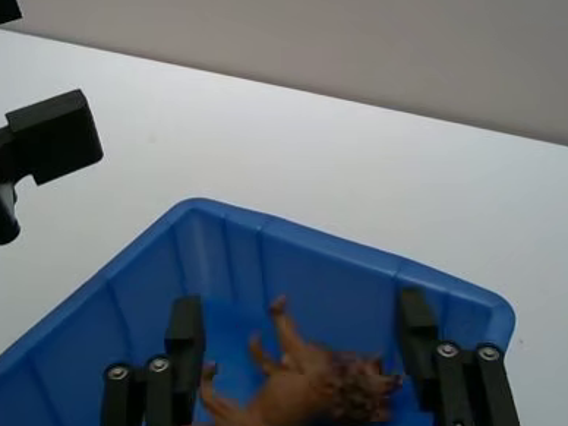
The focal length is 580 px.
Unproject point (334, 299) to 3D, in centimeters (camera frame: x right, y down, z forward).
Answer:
(2.5, 4.2, 29.0)

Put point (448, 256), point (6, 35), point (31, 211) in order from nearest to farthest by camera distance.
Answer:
1. point (448, 256)
2. point (31, 211)
3. point (6, 35)

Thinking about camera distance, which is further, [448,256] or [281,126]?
[281,126]

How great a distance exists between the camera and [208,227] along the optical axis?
0.313m

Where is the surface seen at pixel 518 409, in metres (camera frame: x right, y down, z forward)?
(0.115, 0.096, 0.289)

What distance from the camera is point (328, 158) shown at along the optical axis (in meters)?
0.465

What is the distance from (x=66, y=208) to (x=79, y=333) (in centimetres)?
20.0

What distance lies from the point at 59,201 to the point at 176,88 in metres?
0.185

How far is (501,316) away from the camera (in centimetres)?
24.0

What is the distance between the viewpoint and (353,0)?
1.594 ft

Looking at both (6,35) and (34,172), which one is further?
(6,35)

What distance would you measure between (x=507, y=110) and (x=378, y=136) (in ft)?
0.356

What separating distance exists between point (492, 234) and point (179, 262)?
207mm

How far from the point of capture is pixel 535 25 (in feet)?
1.392

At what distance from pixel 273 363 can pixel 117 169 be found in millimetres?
255

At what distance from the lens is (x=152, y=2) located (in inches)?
23.50

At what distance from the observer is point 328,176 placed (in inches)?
17.64

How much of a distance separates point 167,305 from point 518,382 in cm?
18.7

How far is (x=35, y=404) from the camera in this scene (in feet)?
0.824

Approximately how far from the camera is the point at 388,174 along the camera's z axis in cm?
44.3

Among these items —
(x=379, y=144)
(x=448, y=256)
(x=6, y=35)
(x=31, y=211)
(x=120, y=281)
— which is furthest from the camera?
(x=6, y=35)

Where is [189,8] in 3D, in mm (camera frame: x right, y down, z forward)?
(-97, -211, 576)

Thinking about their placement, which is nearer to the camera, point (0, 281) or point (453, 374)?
point (453, 374)
